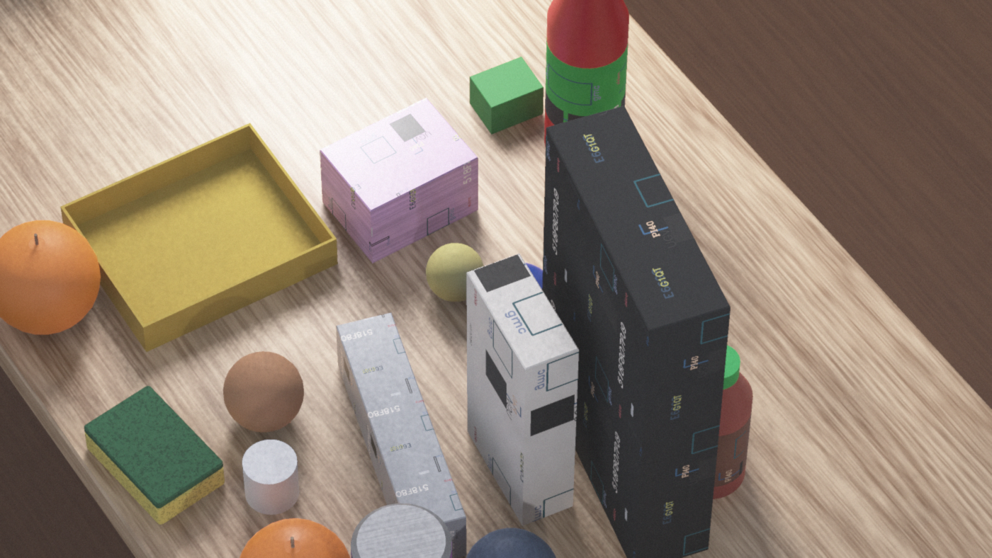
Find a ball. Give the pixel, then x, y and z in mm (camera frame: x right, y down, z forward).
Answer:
(451, 270), at (-32, -6, 2512)

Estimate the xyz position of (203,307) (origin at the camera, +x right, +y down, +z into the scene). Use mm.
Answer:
(-212, 21, 2513)

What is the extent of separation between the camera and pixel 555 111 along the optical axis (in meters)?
2.584

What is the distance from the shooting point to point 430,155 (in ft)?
8.368

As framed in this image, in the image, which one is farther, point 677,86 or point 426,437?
point 677,86

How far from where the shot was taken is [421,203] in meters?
2.548

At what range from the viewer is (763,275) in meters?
2.560

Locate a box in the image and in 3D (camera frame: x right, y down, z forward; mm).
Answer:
(399, 180), at (-70, -72, 2536)

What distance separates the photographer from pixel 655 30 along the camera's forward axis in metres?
3.981

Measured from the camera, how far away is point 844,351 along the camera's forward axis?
2517mm

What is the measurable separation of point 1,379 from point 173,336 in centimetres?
118.5

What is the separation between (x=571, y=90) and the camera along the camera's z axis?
2.555m

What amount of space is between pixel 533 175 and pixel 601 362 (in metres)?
0.330

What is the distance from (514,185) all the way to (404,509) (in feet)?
1.331

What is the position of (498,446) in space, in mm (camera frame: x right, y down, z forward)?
(2, 116, 2406)

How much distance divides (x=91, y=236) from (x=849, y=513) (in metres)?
0.599

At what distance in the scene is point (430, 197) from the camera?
2.550 meters

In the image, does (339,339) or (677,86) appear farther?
(677,86)

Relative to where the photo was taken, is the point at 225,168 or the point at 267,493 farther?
the point at 225,168
